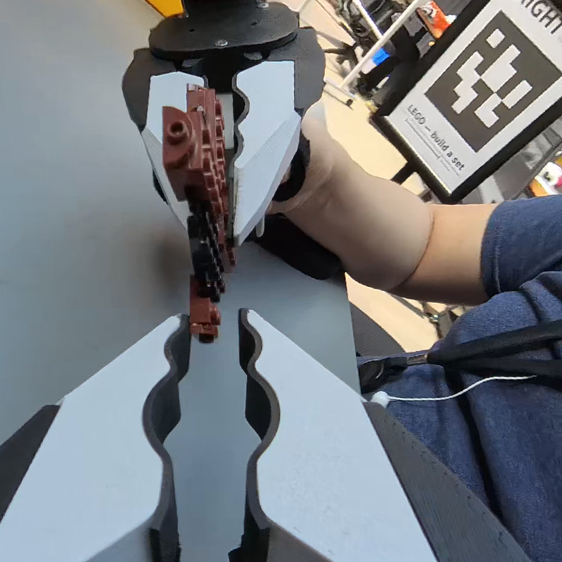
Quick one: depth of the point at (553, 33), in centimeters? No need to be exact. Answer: 84
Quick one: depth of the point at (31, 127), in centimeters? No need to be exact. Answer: 27
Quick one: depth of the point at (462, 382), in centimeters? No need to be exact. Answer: 34
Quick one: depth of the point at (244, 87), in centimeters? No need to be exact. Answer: 21
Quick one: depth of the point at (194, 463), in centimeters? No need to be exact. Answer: 21
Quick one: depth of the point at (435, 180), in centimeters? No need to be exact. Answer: 95
